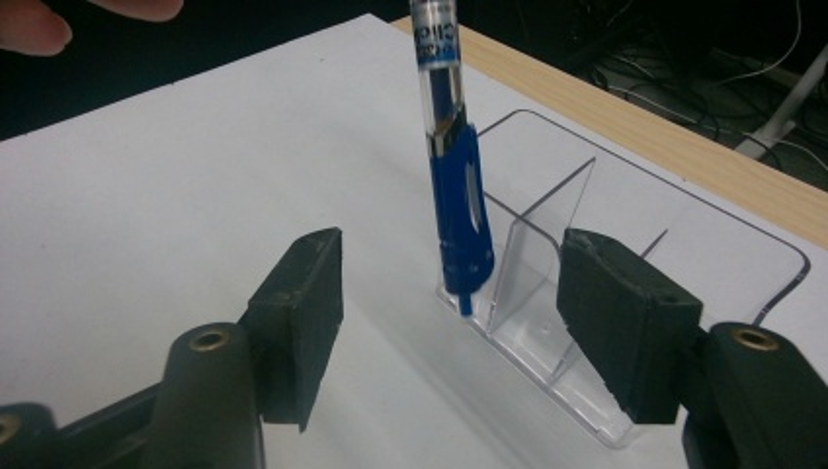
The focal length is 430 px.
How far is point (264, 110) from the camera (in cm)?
38.8
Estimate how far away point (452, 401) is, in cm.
21.6
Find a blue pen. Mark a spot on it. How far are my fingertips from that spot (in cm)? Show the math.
Where the fingertips would meet: at (446, 258), depth ≈ 11.2 cm
Blue pen: at (467, 255), depth ≈ 12.1 cm
Forward = object depth - fingertip depth = 12.1 - 11.2 = 0.9 cm
Right of the fingertips ≈ 0.7 cm
Down from the fingertips ≈ -0.1 cm
Straight-line distance = sqrt(forward^2 + right^2 + down^2) = sqrt(0.9^2 + 0.7^2 + (-0.1)^2) = 1.1 cm
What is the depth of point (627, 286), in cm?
7.5
